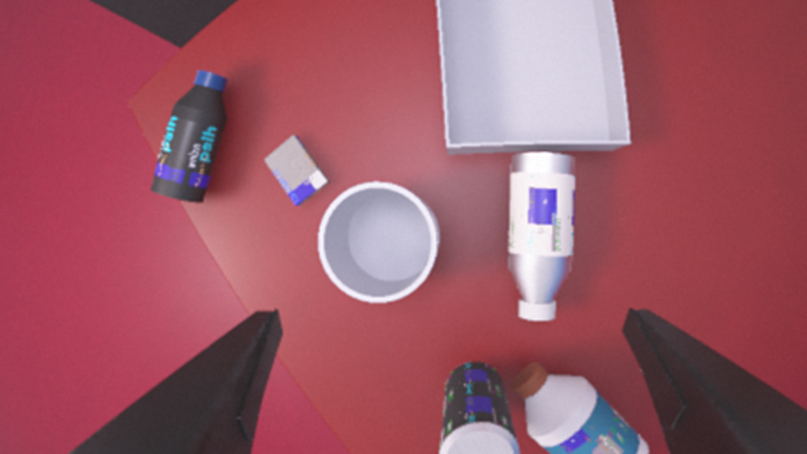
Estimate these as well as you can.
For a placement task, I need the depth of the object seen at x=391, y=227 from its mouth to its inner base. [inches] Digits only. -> 2.9
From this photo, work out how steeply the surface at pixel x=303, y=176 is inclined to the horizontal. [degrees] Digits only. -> 0
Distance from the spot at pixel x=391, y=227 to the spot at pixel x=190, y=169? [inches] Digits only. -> 7.3
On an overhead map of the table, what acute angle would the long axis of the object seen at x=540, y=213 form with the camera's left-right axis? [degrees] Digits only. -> 89
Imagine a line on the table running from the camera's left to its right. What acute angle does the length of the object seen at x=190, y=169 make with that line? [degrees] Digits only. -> 72
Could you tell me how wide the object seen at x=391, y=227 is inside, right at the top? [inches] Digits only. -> 3.1
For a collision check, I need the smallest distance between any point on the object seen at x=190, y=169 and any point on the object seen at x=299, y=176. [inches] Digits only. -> 1.9
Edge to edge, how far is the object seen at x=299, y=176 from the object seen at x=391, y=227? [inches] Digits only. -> 1.3
